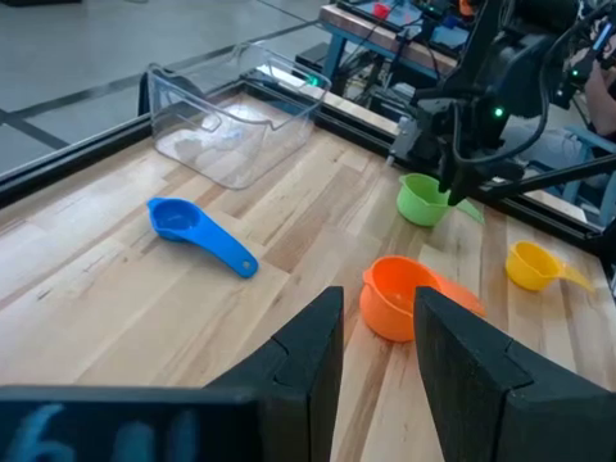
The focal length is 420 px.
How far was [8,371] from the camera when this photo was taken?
12.62 inches

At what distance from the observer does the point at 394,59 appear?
1.63 m

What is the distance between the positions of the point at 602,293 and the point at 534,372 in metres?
0.71

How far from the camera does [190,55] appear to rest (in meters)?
3.04

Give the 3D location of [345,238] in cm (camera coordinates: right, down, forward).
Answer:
(5.1, 0.9, 54.6)

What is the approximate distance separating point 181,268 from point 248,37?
369.7cm

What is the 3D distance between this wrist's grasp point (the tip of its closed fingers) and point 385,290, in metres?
0.35

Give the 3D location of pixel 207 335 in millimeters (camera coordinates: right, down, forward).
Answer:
(-90, 95, 384)

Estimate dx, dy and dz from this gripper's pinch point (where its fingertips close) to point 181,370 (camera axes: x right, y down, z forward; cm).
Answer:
(-12.4, 9.5, 24.5)

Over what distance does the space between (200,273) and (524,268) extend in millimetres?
425

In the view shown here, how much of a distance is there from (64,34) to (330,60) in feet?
6.30

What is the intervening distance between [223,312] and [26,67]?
99.29 inches

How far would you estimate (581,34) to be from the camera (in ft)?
1.32

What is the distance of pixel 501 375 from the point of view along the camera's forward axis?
60 mm

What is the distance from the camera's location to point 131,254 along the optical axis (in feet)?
1.42

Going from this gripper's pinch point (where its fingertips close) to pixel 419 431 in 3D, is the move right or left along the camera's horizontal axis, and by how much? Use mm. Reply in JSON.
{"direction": "right", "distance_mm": 79}

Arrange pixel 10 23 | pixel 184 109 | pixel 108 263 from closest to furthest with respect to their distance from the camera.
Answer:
pixel 108 263, pixel 184 109, pixel 10 23

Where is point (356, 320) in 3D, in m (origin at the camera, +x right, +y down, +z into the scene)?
(0.052, 0.096, 0.442)

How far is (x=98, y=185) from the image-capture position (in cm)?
49.7

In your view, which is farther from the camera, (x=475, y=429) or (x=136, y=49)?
(x=136, y=49)

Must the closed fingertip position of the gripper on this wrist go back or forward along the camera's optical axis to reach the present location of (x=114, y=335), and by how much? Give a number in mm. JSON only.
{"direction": "forward", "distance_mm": 254}

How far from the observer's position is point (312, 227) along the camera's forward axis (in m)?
0.54

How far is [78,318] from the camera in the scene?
0.36 meters

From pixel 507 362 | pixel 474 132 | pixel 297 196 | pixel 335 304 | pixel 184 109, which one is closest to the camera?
pixel 507 362

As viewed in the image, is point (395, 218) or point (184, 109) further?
point (395, 218)

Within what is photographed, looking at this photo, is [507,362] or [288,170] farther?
[288,170]

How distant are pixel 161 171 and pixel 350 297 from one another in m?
0.29
